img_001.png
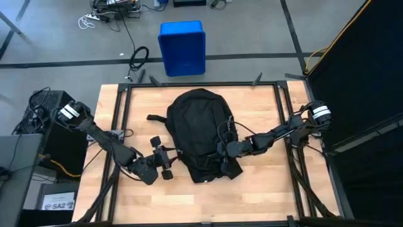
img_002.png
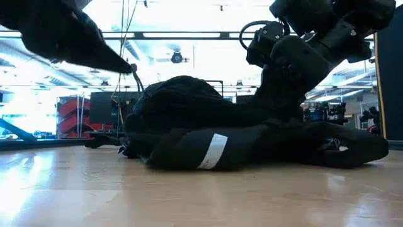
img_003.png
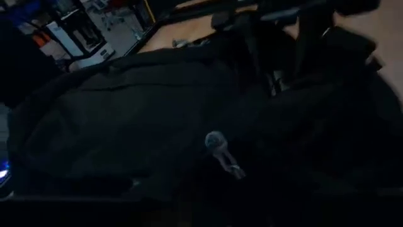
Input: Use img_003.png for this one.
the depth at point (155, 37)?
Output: Around 2.2 ft.
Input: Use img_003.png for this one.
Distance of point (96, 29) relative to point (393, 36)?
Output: approx 13.1 ft
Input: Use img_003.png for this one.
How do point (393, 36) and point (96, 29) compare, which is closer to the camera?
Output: That's point (393, 36).
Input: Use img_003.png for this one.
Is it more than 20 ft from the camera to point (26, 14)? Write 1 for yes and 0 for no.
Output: 0
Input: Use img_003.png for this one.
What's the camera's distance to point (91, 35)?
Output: Around 11.1 ft.
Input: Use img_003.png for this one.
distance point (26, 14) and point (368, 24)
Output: 13.5 ft or so.
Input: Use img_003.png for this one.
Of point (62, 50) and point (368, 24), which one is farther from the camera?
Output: That's point (62, 50).
